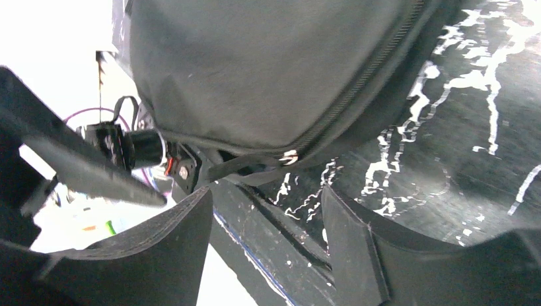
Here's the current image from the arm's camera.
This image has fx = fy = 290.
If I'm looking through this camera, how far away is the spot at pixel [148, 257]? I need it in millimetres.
70 mm
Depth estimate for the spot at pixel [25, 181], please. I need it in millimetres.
188 mm
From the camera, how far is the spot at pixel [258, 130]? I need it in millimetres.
201 mm
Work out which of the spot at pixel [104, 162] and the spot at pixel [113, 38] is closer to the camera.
the spot at pixel [104, 162]
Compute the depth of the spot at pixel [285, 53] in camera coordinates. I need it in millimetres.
193 mm
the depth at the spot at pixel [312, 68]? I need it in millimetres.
180 mm
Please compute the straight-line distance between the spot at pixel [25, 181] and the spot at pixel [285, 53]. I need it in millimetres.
192 mm
